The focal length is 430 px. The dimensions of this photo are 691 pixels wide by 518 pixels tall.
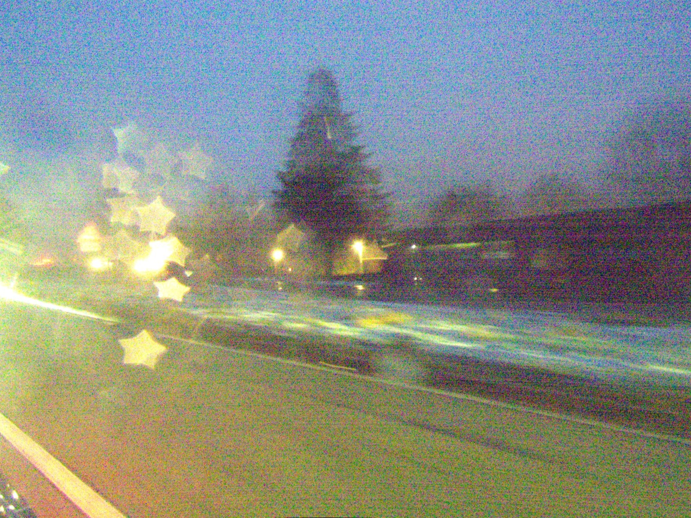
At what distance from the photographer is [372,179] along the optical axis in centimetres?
4212

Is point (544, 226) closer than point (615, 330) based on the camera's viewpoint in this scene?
No

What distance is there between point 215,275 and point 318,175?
23.6 meters

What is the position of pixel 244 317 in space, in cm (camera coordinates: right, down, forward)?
(-267, 151, 1126)

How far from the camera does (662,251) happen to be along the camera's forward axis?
26.3 m

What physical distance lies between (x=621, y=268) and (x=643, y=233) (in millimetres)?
2197

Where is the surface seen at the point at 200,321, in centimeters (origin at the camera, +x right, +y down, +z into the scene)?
(-350, 148, 1029)

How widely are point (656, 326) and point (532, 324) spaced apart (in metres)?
2.64

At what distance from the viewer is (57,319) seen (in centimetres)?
1226

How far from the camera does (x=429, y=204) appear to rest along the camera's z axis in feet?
243

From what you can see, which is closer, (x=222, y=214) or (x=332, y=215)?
(x=332, y=215)

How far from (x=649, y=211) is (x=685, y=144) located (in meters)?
10.4

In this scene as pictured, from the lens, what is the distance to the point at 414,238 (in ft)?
113

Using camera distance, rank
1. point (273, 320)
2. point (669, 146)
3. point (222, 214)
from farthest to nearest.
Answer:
1. point (222, 214)
2. point (669, 146)
3. point (273, 320)

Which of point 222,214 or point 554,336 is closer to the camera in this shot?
point 554,336

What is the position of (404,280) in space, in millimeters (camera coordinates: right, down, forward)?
(4837, 1756, 35681)

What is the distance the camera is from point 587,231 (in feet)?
86.7

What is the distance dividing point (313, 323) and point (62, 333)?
578 centimetres

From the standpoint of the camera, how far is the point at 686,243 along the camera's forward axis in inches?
809

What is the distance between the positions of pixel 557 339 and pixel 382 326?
12.4 feet

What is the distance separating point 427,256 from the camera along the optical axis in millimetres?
33528

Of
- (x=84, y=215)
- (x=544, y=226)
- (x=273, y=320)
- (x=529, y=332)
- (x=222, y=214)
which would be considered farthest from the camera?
(x=222, y=214)

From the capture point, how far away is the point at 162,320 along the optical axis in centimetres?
1031
